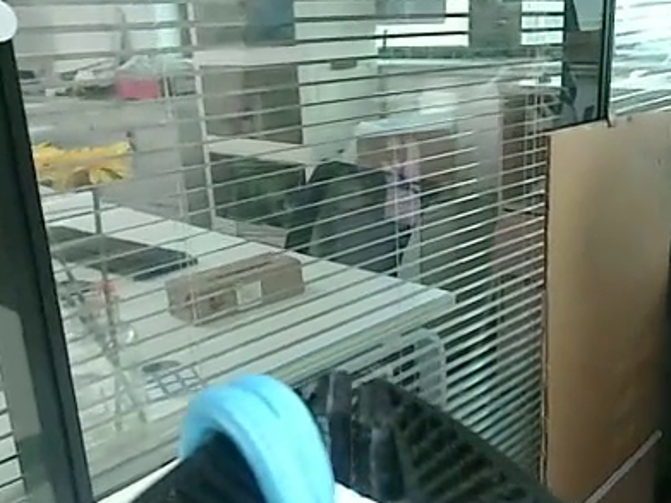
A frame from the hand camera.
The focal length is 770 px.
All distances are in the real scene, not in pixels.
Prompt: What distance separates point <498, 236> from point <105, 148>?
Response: 65.8cm

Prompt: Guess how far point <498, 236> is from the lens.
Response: 119.6cm

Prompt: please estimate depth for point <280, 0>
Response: 84.1cm

